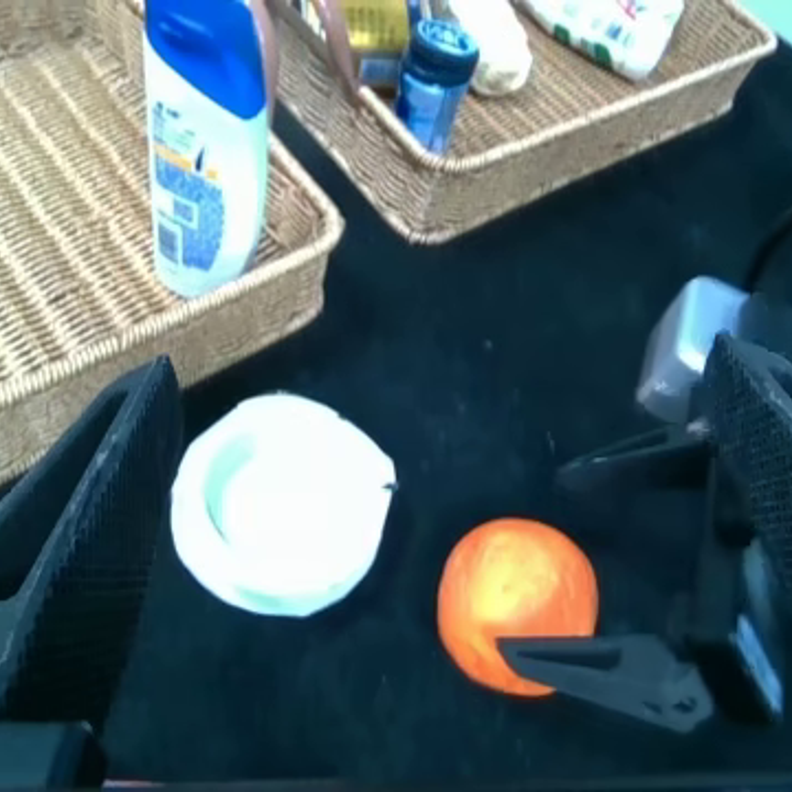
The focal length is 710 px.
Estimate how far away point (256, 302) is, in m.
0.372
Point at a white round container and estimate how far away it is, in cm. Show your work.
Position in the image: (280, 500)
Edge pixels: (244, 610), (314, 401)
Span in the image = √((314 − 244)² + (610 − 401)²) = 220 px
Actual span ≈ 10.4 cm
Depth = focal length × actual span ÷ span in the image = 710 × 10.4 ÷ 220 = 33.6 cm
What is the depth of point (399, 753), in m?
0.312
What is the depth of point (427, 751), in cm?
31.5
